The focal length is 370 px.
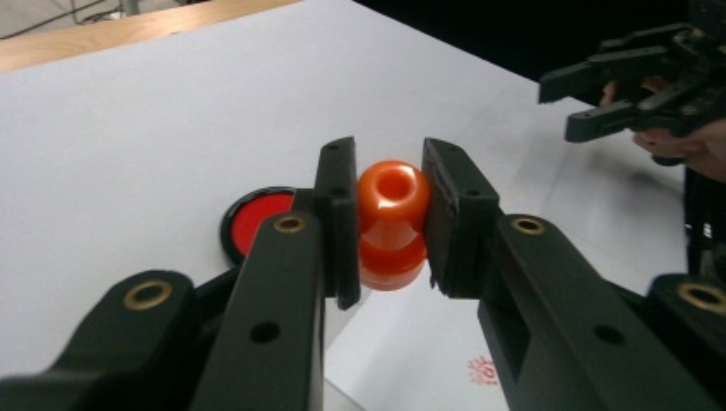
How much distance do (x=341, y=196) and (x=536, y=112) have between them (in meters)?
0.396

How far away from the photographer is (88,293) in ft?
0.587

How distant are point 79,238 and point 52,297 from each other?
3.5 centimetres

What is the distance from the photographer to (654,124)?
0.251 metres

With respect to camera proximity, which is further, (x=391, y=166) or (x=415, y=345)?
(x=415, y=345)

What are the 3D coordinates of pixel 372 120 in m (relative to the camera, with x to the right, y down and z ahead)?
(0.008, -0.076, 0.334)

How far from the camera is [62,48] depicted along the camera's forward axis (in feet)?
1.143

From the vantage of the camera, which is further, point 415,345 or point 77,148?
point 77,148

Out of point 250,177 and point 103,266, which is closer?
point 103,266

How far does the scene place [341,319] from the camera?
0.644 feet

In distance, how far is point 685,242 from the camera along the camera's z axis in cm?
30.1

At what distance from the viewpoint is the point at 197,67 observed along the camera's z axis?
1.107 ft

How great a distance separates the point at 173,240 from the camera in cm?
20.9

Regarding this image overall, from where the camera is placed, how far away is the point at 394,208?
9.7cm

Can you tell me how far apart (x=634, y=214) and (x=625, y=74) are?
0.378ft

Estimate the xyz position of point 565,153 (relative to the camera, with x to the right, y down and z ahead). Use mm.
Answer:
(197, -51, 360)

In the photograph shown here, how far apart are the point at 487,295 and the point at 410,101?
313 millimetres
